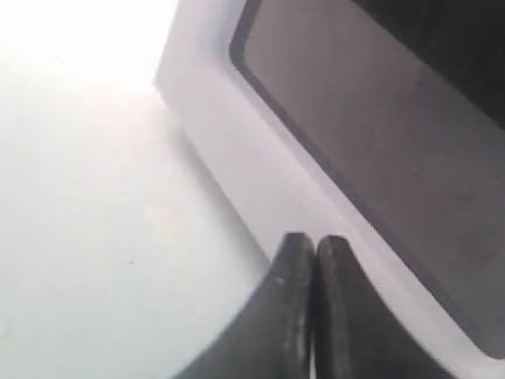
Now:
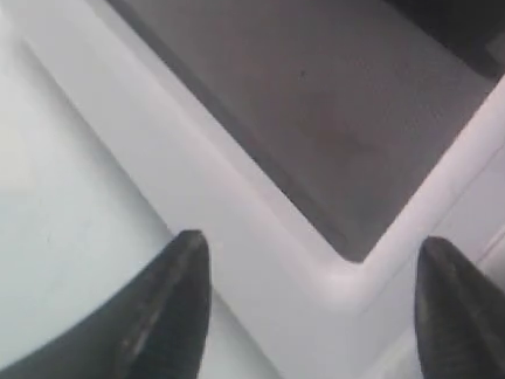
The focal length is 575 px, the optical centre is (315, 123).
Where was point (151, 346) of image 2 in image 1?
on the gripper
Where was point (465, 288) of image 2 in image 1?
on the gripper
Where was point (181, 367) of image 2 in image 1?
on the gripper
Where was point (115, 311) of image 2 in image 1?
on the gripper
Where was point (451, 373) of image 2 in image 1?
on the gripper
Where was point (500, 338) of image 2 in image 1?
on the gripper
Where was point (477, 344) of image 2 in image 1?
on the gripper
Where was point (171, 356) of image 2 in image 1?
on the gripper
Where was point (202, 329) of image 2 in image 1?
on the gripper
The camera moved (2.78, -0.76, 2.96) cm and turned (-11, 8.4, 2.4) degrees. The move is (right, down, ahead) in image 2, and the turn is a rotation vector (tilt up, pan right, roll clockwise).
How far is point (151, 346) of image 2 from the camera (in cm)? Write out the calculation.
Same point in image 1: it moves with the camera, so can't triangulate
Depth ≈ 7.8 cm
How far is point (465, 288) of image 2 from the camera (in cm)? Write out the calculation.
Same point in image 1: it moves with the camera, so can't triangulate
Depth ≈ 9.6 cm
